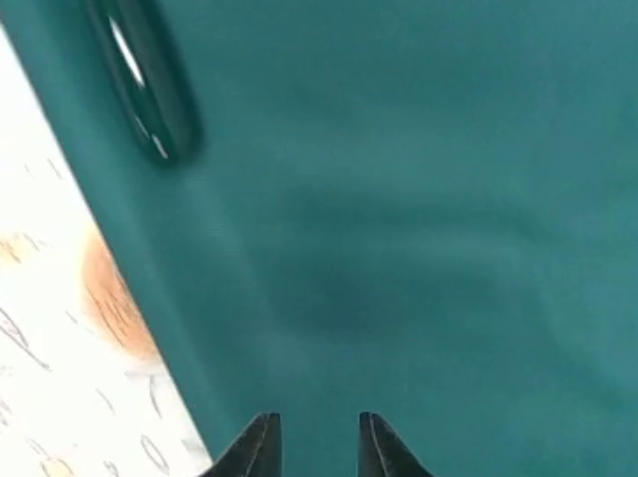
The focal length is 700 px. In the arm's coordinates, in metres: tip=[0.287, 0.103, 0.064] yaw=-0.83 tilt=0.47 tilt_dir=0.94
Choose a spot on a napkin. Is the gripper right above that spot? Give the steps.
Napkin: at (501, 176)
Where the gripper would land: (338, 339)
Gap right in the picture ≈ 0.040 m
Gap up in the picture ≈ 0.046 m
Picture right, in the arm's axes = (cos(yaw), sin(yaw)) = (cos(-0.83), sin(-0.83)) = (0.675, -0.738)
Picture up, in the arm's axes = (-sin(yaw), cos(yaw)) = (0.738, 0.675)
Move = gap right × picture right + gap up × picture up = 0.040 × (0.675, -0.738) + 0.046 × (0.738, 0.675) = (0.061, 0.002) m
Goal = tip + move = (0.287, 0.103) + (0.061, 0.002) = (0.348, 0.105) m
Length of the move = √(0.061² + 0.002²) = 0.061 m
Lined up (within 0.02 m)? 0.061 ≥ 0.02, so no
